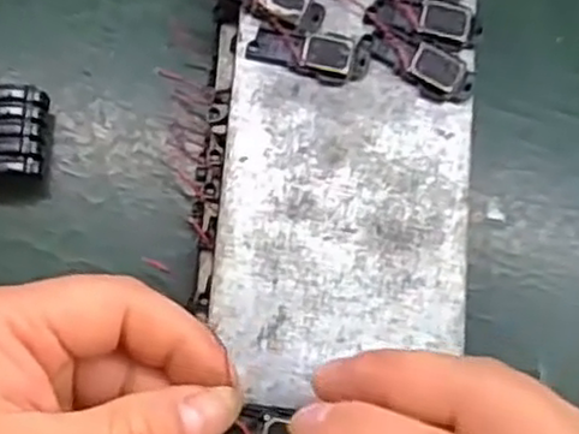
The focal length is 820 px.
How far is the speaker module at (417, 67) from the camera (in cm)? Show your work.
Opposite edges: (360, 41), (471, 88)
True size ≈ 3.9 cm
Apparent size = √((471 − 360)² + (88 − 41)²) = 121 px
Depth = focal length × true size ÷ apparent size = 820 × 3.9 ÷ 121 = 26.4 cm
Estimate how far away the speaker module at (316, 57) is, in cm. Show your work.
Opposite edges: (249, 41), (366, 71)
True size ≈ 4.0 cm
Apparent size = √((366 − 249)² + (71 − 41)²) = 121 px
Depth = focal length × true size ÷ apparent size = 820 × 4.0 ÷ 121 = 27.1 cm
